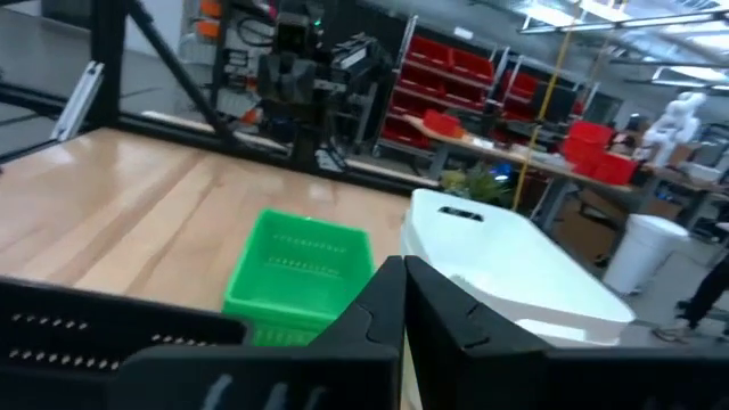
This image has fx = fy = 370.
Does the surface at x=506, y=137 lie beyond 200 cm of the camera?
yes
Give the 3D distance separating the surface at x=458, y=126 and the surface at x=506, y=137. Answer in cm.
Estimated: 90 cm.
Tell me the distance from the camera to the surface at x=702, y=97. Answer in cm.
It's roughly 250 cm from the lens.
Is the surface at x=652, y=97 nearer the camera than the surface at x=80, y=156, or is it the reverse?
That's the surface at x=80, y=156.
